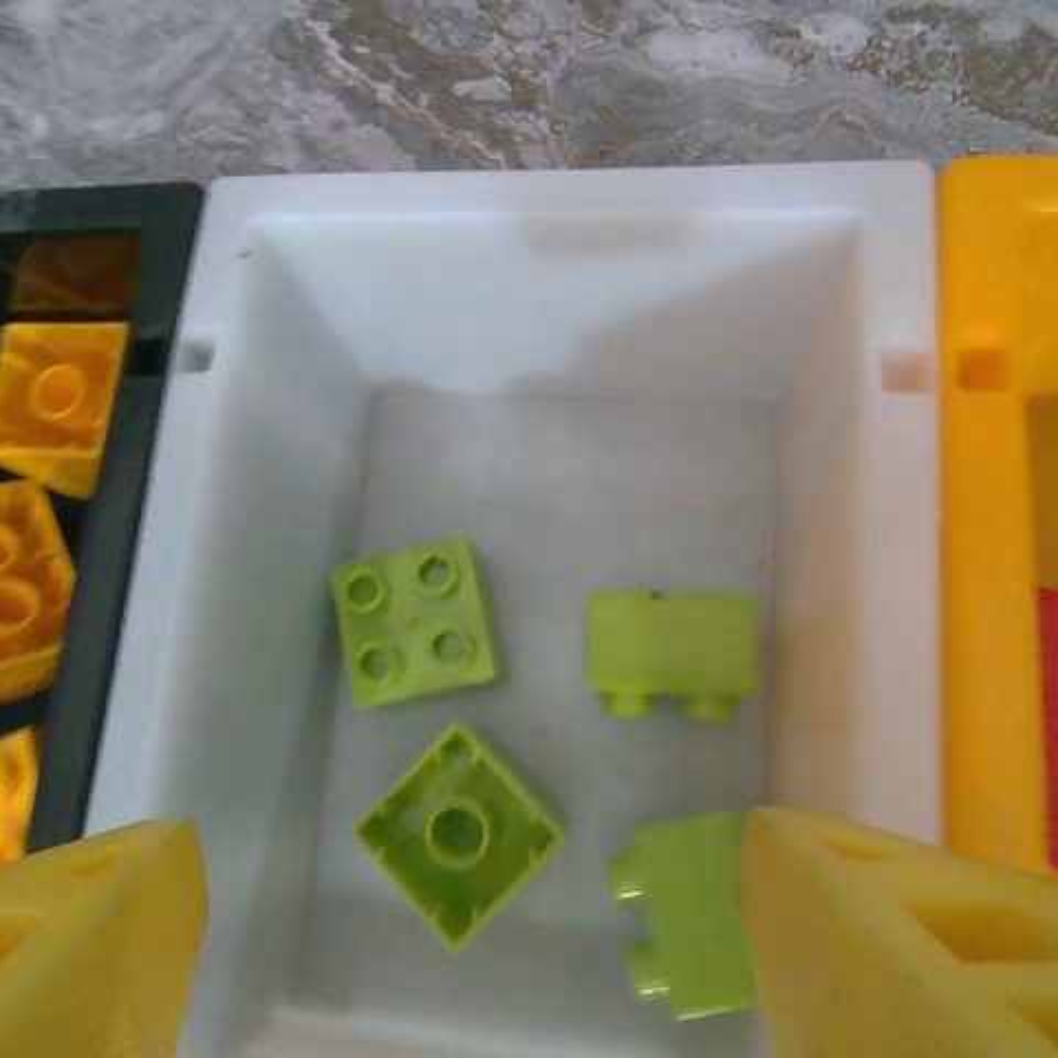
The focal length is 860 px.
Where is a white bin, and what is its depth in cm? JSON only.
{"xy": [651, 375], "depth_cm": 19.2}
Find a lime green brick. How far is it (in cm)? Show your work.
Location: (461, 836)
Edges: (401, 780), (515, 894)
Span in the image = √((515 - 401)² + (894 - 780)²) = 161 px
Actual span ≈ 3.2 cm
Depth = focal length × actual span / span in the image = 860 × 3.2 / 161 = 17.1 cm
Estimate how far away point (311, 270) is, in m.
0.161
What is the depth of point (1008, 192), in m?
0.125
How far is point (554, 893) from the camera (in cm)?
18.7
